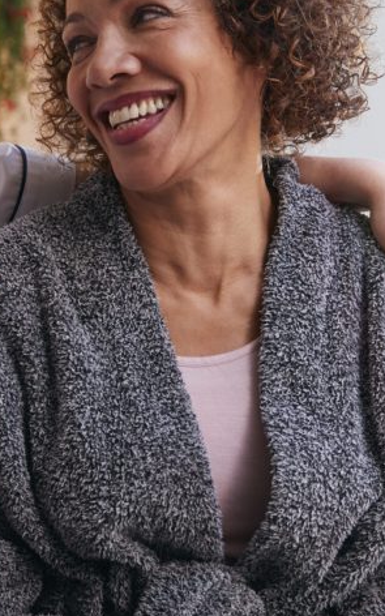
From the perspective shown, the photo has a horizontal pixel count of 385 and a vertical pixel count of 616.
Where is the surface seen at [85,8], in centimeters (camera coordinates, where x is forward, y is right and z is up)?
(131, -12, 33)

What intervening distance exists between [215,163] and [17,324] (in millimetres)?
286

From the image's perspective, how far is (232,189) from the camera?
1.38 m

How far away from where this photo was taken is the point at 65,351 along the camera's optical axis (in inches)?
49.7

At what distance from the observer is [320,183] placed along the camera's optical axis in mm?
1525

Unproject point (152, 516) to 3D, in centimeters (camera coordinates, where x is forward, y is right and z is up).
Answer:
(124, -4, -21)

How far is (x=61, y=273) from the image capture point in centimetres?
133

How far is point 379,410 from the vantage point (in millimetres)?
1300

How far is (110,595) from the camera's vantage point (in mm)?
1274

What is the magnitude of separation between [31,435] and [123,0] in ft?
1.54

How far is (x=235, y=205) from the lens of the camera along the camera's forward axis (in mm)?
1389

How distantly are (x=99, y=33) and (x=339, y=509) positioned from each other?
56cm

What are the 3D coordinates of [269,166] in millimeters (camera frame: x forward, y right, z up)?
(1516, 96, 176)

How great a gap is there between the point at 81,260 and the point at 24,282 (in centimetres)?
7

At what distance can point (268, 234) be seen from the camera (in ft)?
4.70

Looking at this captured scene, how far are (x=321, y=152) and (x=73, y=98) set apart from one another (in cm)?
233

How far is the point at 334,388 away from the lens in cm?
131

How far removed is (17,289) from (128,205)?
0.61 ft
